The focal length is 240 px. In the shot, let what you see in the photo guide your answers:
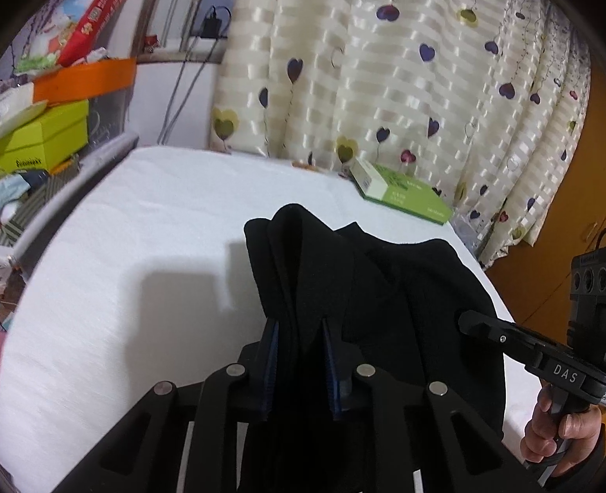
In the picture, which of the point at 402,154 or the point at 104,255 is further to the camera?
the point at 402,154

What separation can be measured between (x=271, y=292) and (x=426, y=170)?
72.5 cm

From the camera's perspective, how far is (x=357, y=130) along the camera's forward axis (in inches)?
22.03

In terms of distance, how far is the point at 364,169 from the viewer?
1.615 ft

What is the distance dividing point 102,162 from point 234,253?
413 millimetres

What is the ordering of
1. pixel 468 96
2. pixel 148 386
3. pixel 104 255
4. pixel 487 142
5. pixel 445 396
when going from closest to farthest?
pixel 445 396
pixel 148 386
pixel 104 255
pixel 468 96
pixel 487 142

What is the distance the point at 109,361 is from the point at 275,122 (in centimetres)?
56.4

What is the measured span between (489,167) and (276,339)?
0.868 m

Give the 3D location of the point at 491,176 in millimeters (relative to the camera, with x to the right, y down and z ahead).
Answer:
(649, -253, 618)

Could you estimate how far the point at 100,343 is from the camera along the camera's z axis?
131 mm

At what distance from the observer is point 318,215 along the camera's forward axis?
0.368m

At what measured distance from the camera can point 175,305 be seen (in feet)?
0.611

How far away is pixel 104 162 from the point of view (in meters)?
0.363

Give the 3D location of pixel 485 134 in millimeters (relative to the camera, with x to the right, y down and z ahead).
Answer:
(584, -370, 547)

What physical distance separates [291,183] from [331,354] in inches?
14.84

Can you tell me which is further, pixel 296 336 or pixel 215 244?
pixel 215 244

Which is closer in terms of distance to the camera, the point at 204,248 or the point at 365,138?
the point at 204,248

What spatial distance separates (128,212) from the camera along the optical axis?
247mm

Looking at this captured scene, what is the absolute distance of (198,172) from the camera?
1.197 ft

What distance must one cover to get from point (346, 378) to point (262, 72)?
0.504m

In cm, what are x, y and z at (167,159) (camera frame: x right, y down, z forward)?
(-24.7, -16.3, 37.3)

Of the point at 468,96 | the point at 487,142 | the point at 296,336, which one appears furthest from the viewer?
the point at 487,142

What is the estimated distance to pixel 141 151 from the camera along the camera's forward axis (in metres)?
0.375
